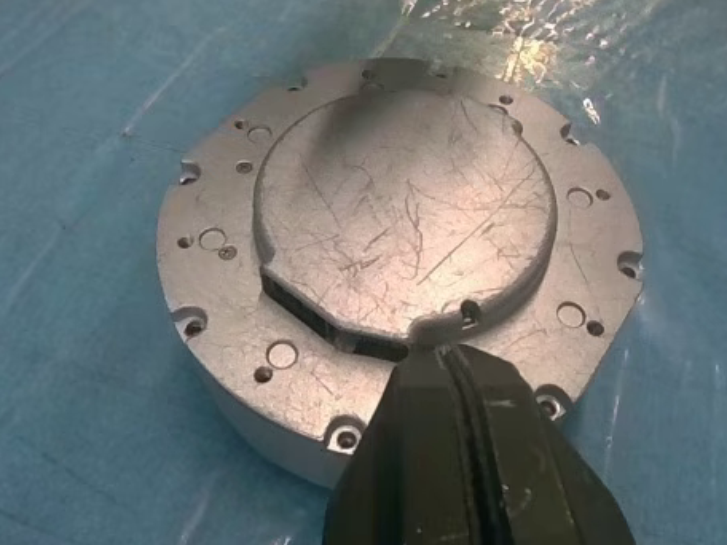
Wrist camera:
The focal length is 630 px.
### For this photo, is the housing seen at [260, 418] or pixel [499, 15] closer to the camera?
the housing seen at [260, 418]

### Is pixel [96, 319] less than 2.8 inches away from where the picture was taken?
no

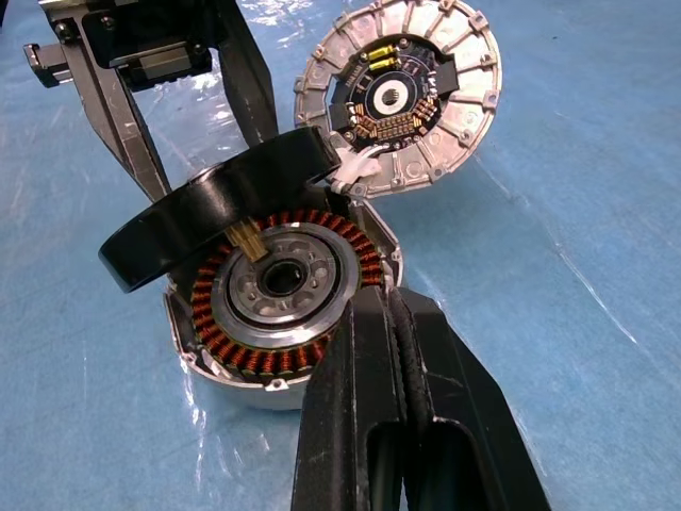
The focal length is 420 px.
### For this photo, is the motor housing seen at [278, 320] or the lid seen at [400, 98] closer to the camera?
the motor housing

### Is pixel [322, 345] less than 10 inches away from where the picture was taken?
yes

